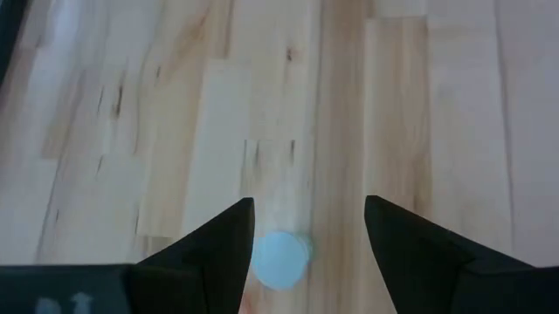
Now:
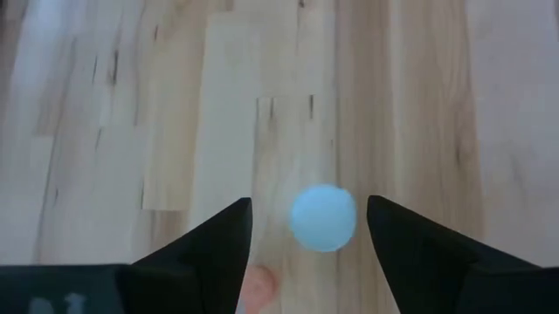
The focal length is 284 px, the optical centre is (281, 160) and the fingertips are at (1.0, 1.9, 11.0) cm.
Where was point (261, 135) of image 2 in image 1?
[247, 175]
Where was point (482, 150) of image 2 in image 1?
[437, 199]
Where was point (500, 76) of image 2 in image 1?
[454, 134]
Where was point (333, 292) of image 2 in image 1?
out of view
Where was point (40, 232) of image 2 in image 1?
[40, 247]
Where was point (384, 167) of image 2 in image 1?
[352, 210]
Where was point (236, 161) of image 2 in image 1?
[223, 196]
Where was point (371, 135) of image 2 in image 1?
[343, 180]
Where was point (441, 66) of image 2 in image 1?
[406, 122]
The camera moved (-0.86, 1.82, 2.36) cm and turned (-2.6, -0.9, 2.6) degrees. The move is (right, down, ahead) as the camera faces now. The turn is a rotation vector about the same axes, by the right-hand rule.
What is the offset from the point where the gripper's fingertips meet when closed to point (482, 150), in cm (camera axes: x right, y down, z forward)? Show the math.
Match in image 1: (437, 199)
Lens distortion: small
Without the rotation = (437, 199) rotated by (2.6, 0.9, -2.6) degrees = (443, 179)
Disparity in x = 443 − 482 = -39 px
Pixels from centre = 443 − 281 = 162 px
Depth = (focal length × move right − pixels from centre × move ahead) / disparity = (284 × (-0.86) − 162 × 2.36) / (-39) = (-244.24 − 382.32) / (-39) = -626.56 / (-39) = 16.1 cm
Right of the camera = (x − centre x) × depth / focal length = (482 − 281) × 16.1 / 284 = 11.4 cm
Down from the camera = (y − centre y) × depth / focal length = (150 − 160) × 16.1 / 284 = -0.6 cm
From the fingertips = (right, down, depth) − fingertips = (11.4, -0.6, 16.1) − (1.0, 1.9, 11.0) = (10.4, -2.5, 5.1) cm
Between the fingers? no
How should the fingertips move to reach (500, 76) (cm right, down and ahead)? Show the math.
Match in image 1: (454, 134)
Lens distortion: small
Without the rotation = (454, 134) rotated by (2.6, 0.9, -2.6) degrees = (460, 113)
Disparity in x = 460 − 500 = -40 px
Pixels from centre = 460 − 281 = 179 px
Depth = (focal length × move right − pixels from centre × move ahead) / disparity = (284 × (-0.86) − 179 × 2.36) / (-40) = (-244.24 − 422.44) / (-40) = -666.68 / (-40) = 16.7 cm
Right of the camera = (x − centre x) × depth / focal length = (500 − 281) × 16.7 / 284 = 12.9 cm
Down from the camera = (y − centre y) × depth / focal length = (76 − 160) × 16.7 / 284 = -4.9 cm
From the fingertips = (right, down, depth) − fingertips = (12.9, -4.9, 16.7) − (1.0, 1.9, 11.0) = (11.9, -6.8, 5.7) cm
Between the fingers? no
